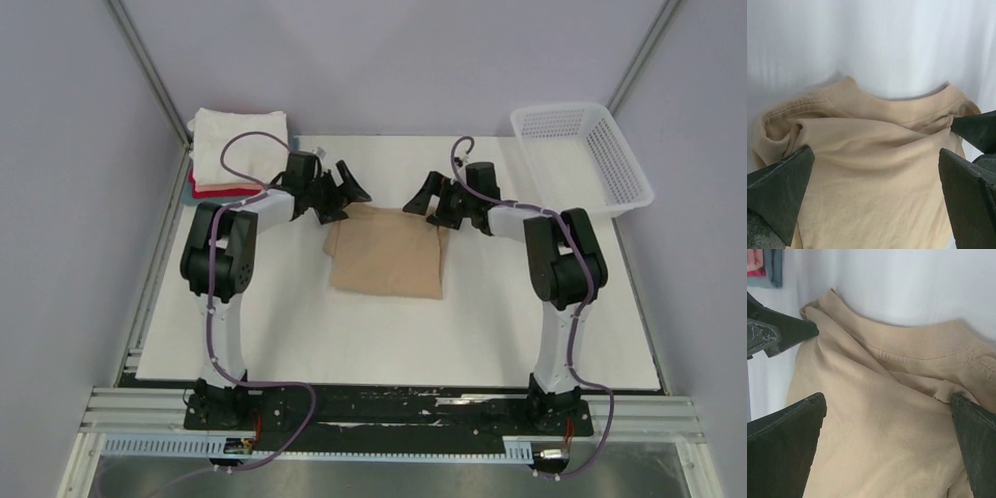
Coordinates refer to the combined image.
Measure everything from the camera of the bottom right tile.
my fingertips and the collar at x=930, y=347, less than 3.4 cm apart? Answer yes or no.
=> no
